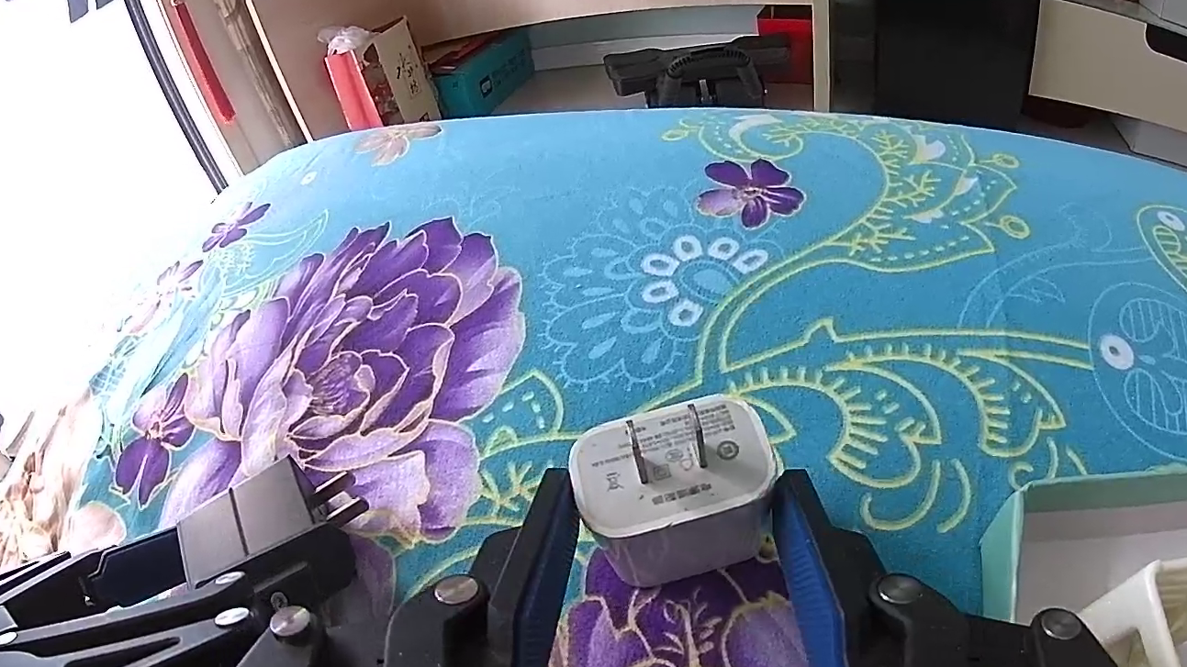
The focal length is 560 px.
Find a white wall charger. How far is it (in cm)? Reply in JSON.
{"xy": [670, 485], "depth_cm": 11.3}
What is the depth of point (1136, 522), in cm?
10.5
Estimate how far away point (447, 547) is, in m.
0.144
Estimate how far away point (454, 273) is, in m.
0.226
